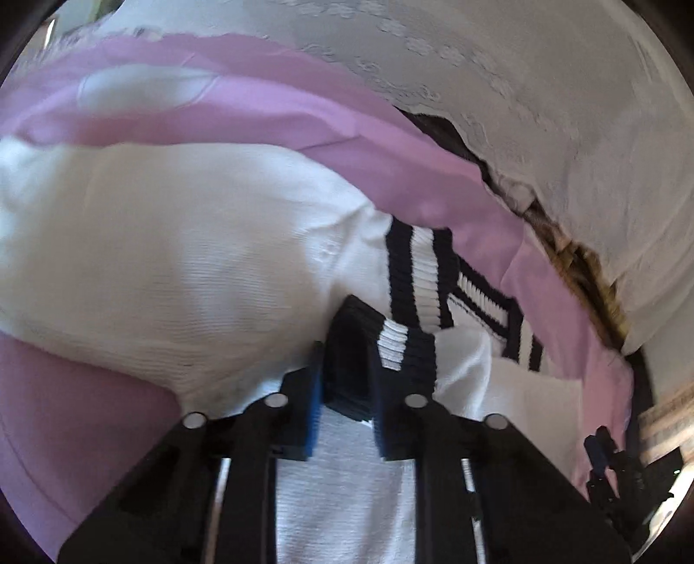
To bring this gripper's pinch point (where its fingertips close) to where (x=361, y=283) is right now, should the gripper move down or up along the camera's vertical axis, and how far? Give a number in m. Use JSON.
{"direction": "up", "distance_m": 0.036}

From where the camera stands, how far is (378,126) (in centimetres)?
25.6

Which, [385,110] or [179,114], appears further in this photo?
[385,110]

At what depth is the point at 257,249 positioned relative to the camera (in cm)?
11.8

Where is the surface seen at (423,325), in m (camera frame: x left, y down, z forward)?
(-0.050, 0.026, 0.164)

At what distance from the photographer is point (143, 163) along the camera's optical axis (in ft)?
0.360

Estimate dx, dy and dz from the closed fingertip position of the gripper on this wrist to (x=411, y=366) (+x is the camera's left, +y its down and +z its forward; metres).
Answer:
(-0.036, 0.008, 0.003)

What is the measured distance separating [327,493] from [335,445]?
0.072 ft

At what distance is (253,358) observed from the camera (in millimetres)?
94

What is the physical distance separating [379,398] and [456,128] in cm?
51.8

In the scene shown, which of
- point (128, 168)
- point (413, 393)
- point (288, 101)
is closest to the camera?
point (413, 393)

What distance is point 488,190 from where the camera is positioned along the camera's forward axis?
37.7 cm

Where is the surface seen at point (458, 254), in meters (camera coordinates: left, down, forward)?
(-0.112, -0.030, 0.244)

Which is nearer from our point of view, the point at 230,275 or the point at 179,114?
the point at 230,275

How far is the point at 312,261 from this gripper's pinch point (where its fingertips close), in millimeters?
50

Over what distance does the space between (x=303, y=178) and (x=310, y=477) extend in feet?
0.512

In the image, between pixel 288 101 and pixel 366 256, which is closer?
pixel 366 256

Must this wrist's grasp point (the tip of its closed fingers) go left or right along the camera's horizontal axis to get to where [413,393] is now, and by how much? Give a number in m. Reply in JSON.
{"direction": "right", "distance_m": 0.023}

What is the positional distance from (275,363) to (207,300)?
36 millimetres

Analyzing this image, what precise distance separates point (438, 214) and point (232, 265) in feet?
0.721

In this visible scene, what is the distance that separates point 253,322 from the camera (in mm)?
100

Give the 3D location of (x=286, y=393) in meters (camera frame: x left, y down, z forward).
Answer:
(0.019, 0.035, 0.081)

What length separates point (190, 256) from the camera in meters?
0.099

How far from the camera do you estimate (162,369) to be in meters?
0.073

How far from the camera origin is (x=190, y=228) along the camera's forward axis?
105 millimetres

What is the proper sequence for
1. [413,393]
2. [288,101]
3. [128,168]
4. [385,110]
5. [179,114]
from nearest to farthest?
[413,393] → [128,168] → [179,114] → [288,101] → [385,110]

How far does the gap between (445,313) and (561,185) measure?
18.33 inches
